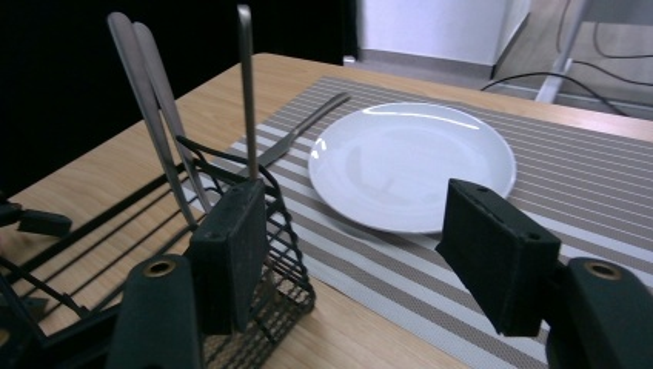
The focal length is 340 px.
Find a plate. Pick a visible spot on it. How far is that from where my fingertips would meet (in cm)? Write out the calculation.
Where the fingertips would meet: at (352, 203), depth ~ 11.2 cm
Plate: at (411, 162), depth ~ 35.1 cm
Forward = object depth - fingertip depth = 35.1 - 11.2 = 23.9 cm
Right of the fingertips ~ 8.1 cm
Down from the fingertips ~ -2.9 cm
Total distance = sqrt(forward**2 + right**2 + down**2) = sqrt(23.9**2 + 8.1**2 + (-2.9)**2) = 25.4 cm
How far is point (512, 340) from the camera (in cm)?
21.9
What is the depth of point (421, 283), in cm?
25.6
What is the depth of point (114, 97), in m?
1.127
